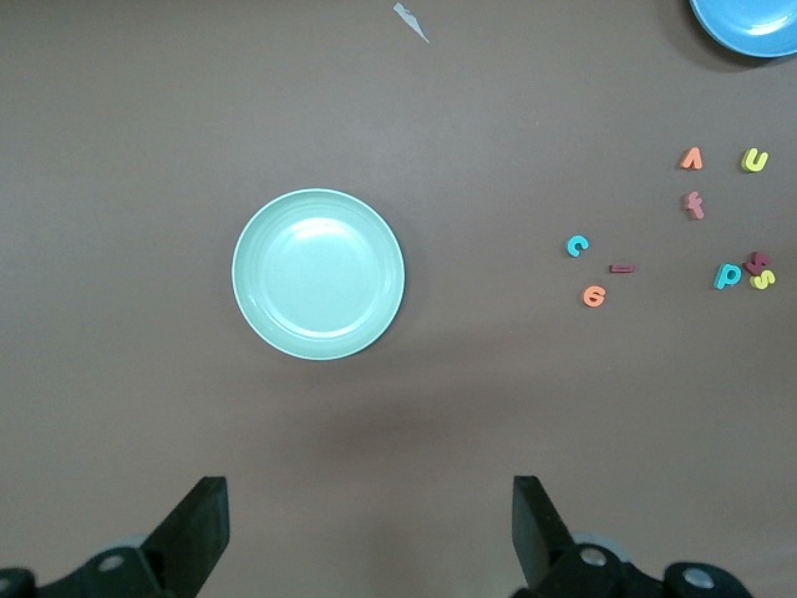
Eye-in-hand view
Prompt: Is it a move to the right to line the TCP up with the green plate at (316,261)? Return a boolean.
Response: False

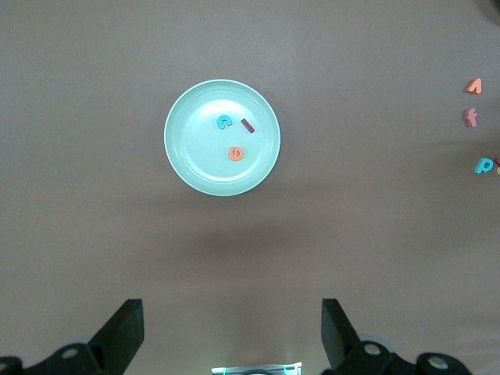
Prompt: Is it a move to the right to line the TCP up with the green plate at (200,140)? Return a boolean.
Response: False

